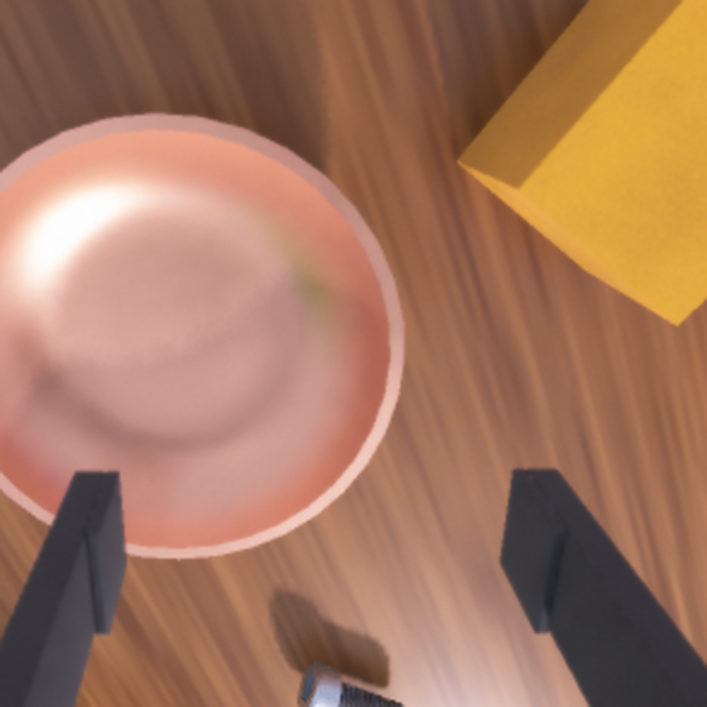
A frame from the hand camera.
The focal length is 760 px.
**Report the depth value at the bolt near (346, 701). Measure in centimeters. Format: JSON**
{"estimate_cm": 21.9}

**Which object has the greater depth, the block near (662, 142) or the bowl near (168, 331)? Format: JSON**
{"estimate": "bowl"}

**depth of pixel (693, 49)
Measure in centimeters. Format: JSON**
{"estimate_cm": 13.6}

